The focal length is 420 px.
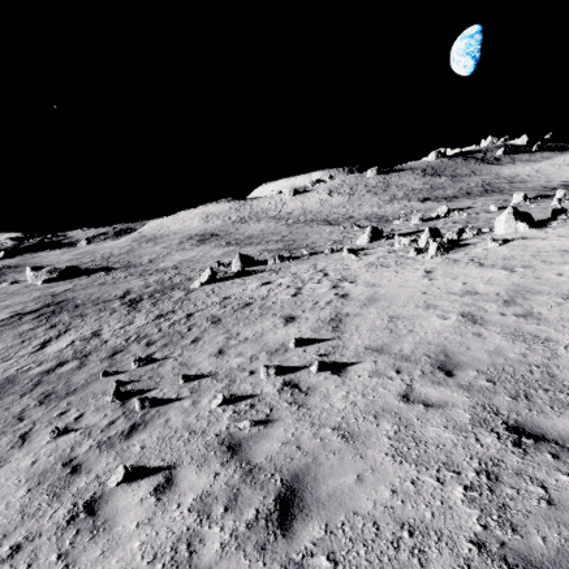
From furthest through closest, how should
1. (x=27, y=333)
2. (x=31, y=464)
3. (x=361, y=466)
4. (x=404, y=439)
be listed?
1. (x=27, y=333)
2. (x=31, y=464)
3. (x=404, y=439)
4. (x=361, y=466)

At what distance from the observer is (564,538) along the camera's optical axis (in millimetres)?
3877

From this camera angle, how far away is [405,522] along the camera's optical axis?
171 inches

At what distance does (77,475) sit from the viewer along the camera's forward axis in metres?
6.38

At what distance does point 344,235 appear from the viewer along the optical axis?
45.4 m

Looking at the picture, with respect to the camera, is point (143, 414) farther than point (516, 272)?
No

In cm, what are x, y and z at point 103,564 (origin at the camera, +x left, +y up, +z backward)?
(205, -317, -441)

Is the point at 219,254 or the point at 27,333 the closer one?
the point at 27,333

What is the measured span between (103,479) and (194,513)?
80.7 inches

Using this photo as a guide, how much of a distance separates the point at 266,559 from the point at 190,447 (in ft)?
9.28

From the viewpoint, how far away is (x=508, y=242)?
17.4 metres

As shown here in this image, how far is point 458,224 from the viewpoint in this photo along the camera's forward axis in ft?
112

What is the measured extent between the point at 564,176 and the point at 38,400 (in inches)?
3242

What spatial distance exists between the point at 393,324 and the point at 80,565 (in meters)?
8.24

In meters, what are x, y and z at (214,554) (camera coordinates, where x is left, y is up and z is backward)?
(0.77, -2.91, -4.31)

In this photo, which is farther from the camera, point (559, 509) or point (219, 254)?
point (219, 254)

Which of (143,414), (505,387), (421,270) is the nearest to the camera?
(505,387)

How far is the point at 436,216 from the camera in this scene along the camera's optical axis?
4544 cm

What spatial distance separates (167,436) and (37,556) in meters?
2.68

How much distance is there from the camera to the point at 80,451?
284 inches

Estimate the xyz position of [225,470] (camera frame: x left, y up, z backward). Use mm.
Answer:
(851, -2669, -5786)

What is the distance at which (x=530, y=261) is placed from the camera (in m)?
13.5

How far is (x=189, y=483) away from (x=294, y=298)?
11.5 metres
